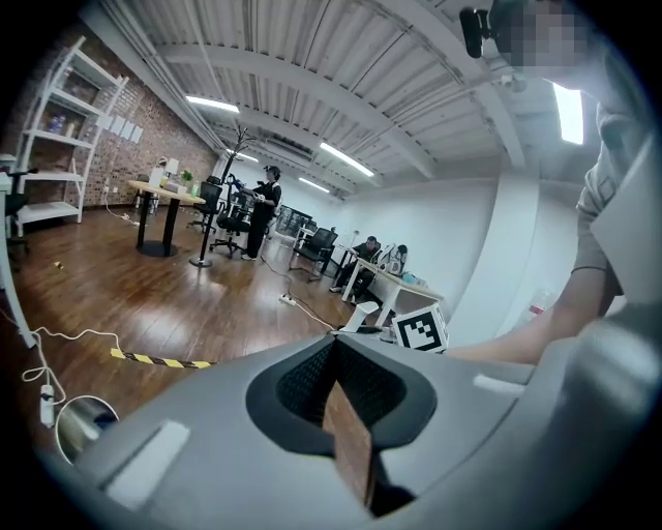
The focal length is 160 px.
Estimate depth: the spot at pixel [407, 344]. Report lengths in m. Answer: 0.19
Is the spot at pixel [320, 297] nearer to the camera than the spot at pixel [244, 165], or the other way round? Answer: spot at pixel [320, 297]
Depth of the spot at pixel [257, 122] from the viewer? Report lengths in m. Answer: 2.70
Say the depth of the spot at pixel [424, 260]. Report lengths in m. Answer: 2.43
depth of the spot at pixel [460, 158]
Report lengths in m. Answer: 1.98
